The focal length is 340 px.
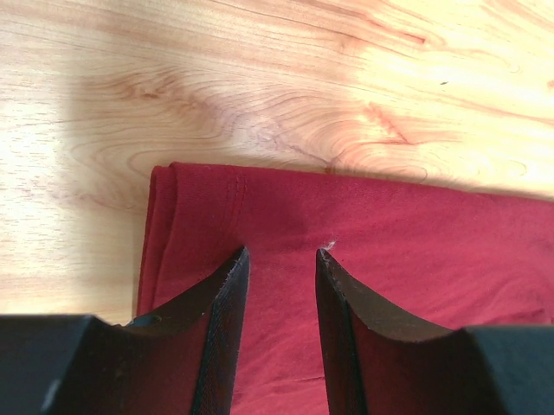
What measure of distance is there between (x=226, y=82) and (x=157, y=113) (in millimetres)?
26

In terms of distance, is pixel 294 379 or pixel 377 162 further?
pixel 294 379

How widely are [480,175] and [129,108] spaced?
18.7 centimetres

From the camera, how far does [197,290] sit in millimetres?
96

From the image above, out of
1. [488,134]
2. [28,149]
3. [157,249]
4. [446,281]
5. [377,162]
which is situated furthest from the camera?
[446,281]

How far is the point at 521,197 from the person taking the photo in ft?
0.72

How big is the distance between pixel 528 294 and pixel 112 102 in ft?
1.07

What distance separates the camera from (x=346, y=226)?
0.17m

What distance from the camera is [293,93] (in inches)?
5.04

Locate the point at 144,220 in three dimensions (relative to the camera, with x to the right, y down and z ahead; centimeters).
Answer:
(-5.2, 0.4, 12.6)

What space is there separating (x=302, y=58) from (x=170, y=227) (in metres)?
0.08

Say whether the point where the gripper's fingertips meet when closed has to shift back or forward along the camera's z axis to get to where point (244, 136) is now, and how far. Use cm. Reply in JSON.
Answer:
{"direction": "back", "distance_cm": 2.1}

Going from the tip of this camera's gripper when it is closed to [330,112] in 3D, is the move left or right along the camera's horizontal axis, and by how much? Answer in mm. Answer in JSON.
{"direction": "right", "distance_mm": 20}

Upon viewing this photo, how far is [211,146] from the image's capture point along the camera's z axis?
124 millimetres

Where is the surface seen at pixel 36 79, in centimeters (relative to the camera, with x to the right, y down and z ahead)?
(-7.0, -3.7, 9.5)

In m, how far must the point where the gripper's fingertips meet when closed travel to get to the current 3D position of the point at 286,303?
0.04

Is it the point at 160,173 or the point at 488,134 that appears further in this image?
the point at 488,134

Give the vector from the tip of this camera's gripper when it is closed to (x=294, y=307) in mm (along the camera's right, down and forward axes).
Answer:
(7, 31, 29)

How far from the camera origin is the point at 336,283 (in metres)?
0.10

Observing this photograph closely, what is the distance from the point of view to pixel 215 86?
0.12 meters

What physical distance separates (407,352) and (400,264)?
0.16m

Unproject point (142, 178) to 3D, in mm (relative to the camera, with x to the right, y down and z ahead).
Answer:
(-50, -11, 119)

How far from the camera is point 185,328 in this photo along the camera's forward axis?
6.2 centimetres

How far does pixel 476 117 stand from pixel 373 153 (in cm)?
6.4

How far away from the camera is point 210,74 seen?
0.373ft

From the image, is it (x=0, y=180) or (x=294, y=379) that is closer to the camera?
(x=0, y=180)

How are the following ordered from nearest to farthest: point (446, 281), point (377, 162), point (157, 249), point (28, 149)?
point (28, 149)
point (157, 249)
point (377, 162)
point (446, 281)
